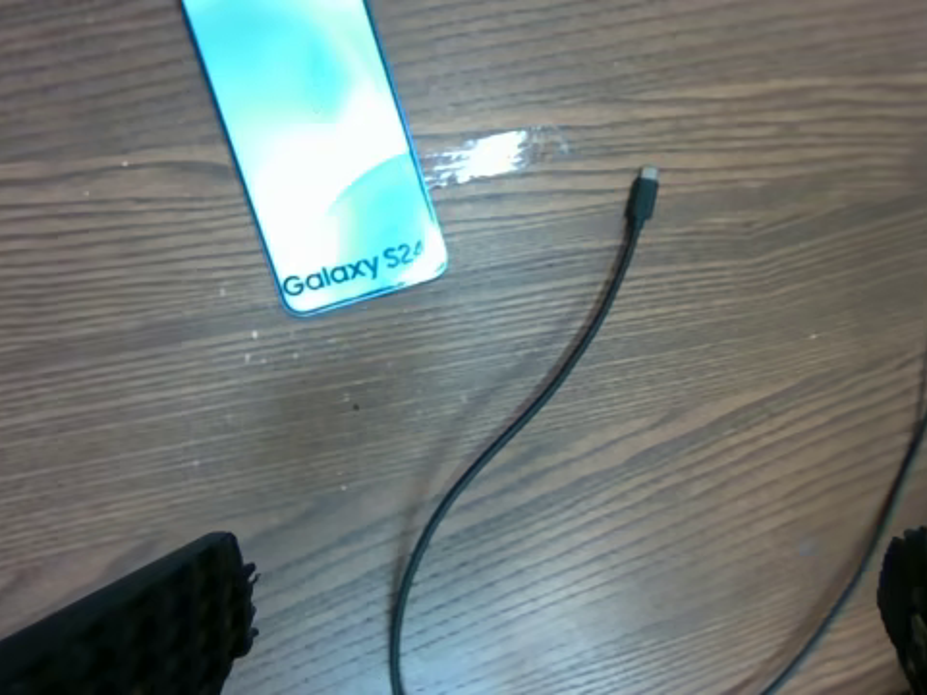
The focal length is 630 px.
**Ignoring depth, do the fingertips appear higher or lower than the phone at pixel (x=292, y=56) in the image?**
Lower.

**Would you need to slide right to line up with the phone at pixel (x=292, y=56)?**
Nope.

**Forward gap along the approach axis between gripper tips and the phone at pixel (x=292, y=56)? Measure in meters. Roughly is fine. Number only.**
0.22

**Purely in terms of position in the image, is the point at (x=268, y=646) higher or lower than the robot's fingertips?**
Lower.

